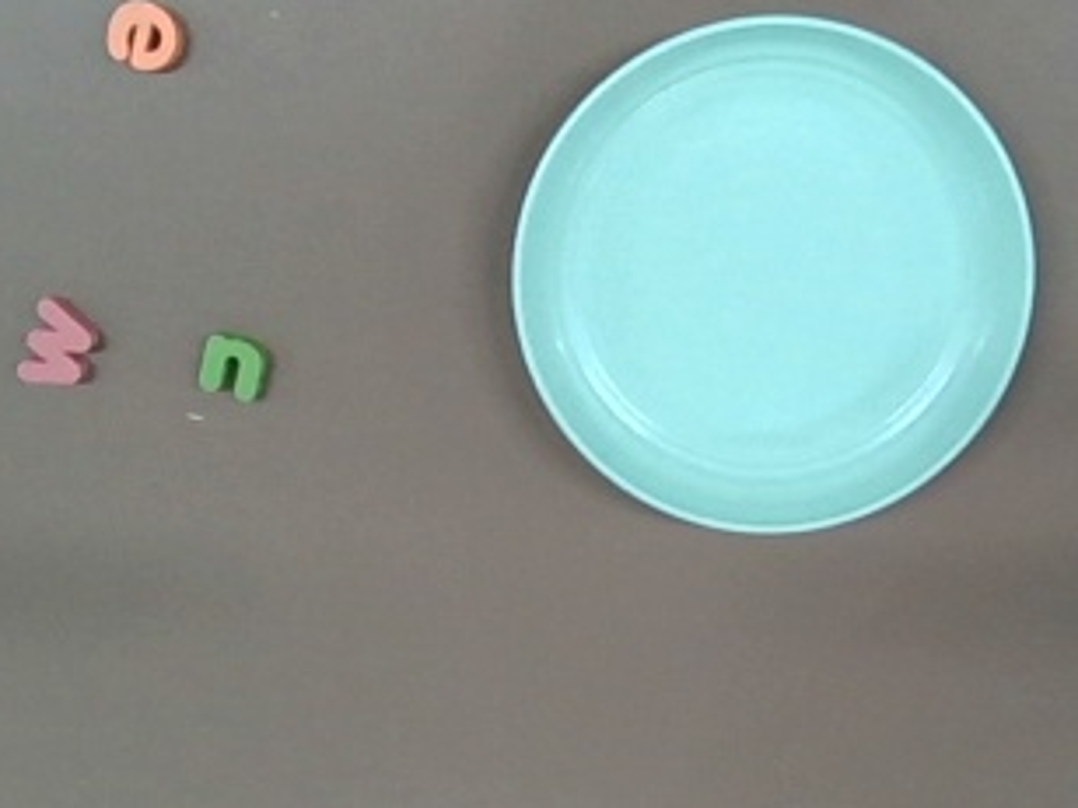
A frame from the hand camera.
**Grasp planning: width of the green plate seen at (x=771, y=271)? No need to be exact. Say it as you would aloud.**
One hundred ninety-eight millimetres.

